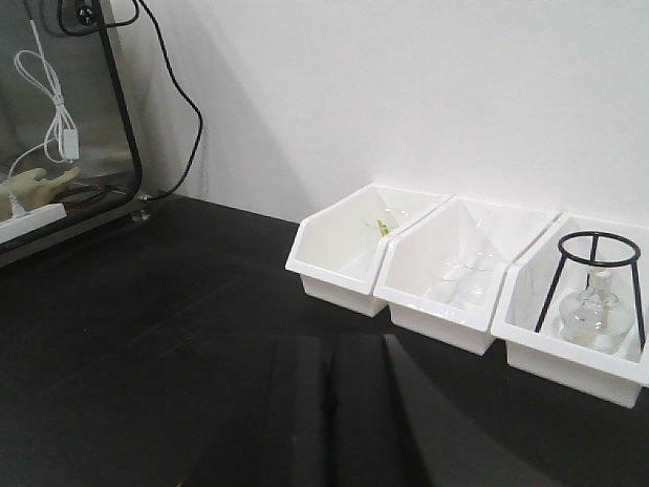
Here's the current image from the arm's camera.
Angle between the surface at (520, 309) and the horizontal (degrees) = 82
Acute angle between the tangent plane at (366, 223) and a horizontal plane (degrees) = 80
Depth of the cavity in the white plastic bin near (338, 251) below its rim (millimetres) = 96
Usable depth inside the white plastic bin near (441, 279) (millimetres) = 100
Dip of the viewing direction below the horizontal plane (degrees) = 25
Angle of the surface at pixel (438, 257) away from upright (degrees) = 4
